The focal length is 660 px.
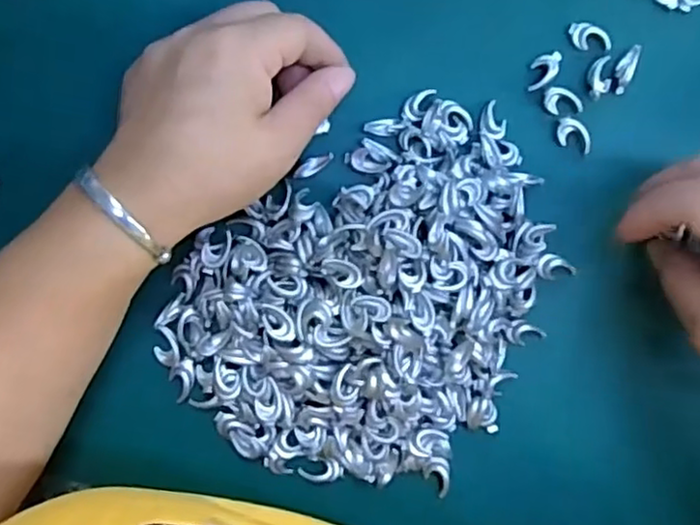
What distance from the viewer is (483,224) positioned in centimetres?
30.0

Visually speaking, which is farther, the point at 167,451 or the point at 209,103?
the point at 167,451

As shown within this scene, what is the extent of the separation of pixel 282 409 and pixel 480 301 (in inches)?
3.92

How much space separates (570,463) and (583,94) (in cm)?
17.6

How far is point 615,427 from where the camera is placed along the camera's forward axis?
0.339 meters

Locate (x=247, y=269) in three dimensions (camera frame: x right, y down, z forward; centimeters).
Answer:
(-4.9, 0.2, 29.9)

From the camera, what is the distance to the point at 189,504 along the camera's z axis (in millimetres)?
243

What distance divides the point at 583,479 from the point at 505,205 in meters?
0.138

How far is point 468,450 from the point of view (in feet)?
1.055

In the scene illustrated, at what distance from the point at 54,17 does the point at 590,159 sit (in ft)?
0.873

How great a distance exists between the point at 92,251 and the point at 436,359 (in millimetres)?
156

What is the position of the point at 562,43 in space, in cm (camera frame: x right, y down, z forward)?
(10.0, -10.8, 32.1)

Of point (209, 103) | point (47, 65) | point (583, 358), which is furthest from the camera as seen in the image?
point (583, 358)

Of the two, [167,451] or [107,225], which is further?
[167,451]

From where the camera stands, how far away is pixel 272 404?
0.302m

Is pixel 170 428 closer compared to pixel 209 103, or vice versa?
pixel 209 103

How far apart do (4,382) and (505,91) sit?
254 mm

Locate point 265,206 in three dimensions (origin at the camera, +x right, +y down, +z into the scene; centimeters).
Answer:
(-4.1, -2.8, 30.6)

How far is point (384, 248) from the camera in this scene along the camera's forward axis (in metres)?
0.289

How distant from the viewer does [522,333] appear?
321mm

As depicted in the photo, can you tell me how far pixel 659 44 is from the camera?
32.4cm

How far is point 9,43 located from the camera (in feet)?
0.966

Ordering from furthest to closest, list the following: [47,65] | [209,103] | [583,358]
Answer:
[583,358], [47,65], [209,103]
